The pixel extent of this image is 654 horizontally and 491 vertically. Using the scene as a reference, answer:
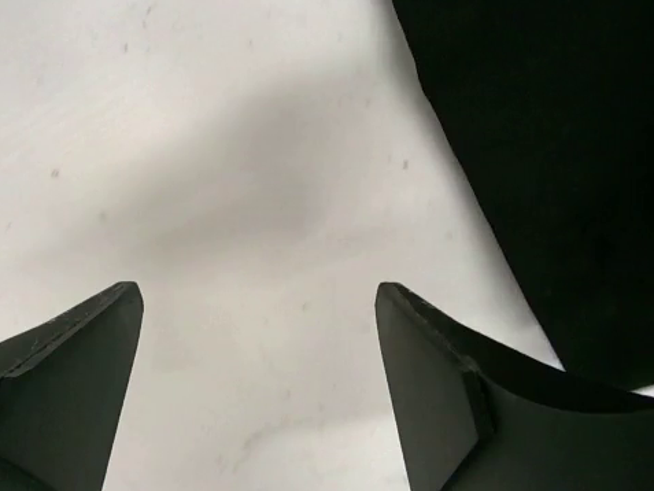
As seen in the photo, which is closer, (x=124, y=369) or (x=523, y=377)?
(x=523, y=377)

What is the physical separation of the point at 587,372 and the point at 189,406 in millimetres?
162

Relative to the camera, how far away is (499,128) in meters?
0.17

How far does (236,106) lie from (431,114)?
6.4cm

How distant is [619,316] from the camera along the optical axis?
0.19 m

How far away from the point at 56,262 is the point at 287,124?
11.9 cm

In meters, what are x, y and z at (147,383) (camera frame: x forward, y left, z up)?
(0.238, 0.082, -0.063)

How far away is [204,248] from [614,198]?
139mm

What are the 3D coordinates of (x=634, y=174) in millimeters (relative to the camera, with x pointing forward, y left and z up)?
(165, -90, 21)

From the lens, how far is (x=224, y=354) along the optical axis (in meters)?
0.22

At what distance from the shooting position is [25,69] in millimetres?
184

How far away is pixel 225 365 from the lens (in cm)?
22.6

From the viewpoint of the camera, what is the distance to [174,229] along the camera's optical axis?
7.96 inches

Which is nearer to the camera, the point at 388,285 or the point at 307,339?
the point at 388,285

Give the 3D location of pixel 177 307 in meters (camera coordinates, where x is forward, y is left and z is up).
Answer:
(0.217, 0.062, -0.026)

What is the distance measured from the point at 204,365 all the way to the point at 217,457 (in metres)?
0.05

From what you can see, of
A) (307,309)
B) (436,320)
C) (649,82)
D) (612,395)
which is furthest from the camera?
(307,309)

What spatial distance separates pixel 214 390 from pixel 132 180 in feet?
0.33

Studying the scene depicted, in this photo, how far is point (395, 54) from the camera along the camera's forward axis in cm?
16.5

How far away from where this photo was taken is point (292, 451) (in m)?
0.24

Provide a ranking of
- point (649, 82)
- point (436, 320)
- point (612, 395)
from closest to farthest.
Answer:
point (612, 395) → point (436, 320) → point (649, 82)

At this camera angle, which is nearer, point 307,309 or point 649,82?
point 649,82

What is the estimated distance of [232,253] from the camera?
0.664ft
